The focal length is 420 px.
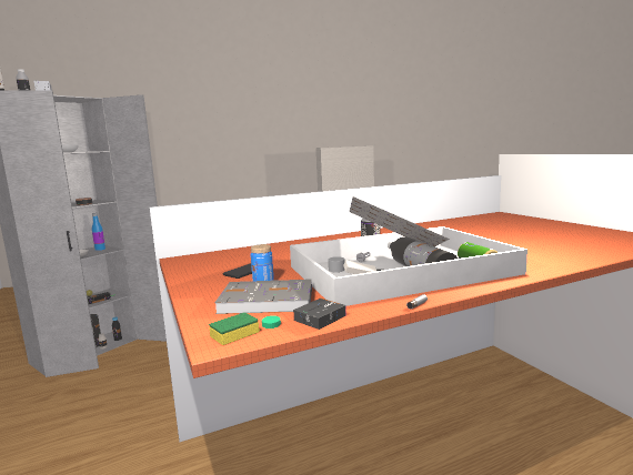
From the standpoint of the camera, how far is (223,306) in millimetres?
1020

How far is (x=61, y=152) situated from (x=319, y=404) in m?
1.794

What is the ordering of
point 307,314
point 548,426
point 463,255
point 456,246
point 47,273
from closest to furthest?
point 307,314 < point 463,255 < point 456,246 < point 548,426 < point 47,273

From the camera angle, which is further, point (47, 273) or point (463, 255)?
point (47, 273)

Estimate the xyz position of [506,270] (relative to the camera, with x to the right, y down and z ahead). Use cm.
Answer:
(54.5, 9.4, 118.7)

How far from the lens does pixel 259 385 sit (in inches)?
73.07

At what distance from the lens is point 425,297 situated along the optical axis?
1.030 m

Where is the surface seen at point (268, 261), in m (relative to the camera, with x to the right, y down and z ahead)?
(-0.137, 0.068, 1.192)

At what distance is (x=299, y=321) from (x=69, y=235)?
1.765 m

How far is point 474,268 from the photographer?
114.7 centimetres

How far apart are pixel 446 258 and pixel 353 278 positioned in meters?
0.295

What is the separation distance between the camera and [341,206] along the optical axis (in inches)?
73.40

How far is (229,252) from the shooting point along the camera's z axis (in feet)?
5.355

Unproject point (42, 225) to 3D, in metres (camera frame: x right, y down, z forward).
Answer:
(-1.416, -0.060, 2.164)

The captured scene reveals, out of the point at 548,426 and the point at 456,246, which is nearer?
the point at 456,246

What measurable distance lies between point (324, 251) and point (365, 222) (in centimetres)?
24.7

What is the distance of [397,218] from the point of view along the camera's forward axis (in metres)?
1.200

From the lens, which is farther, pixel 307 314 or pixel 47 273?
pixel 47 273

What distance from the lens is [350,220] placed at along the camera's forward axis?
189.5 cm

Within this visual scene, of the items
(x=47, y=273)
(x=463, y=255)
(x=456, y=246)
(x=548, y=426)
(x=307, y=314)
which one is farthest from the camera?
(x=47, y=273)

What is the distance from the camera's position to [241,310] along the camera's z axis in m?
1.021

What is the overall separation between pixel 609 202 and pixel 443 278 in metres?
1.109

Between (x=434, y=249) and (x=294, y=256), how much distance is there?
0.435 meters
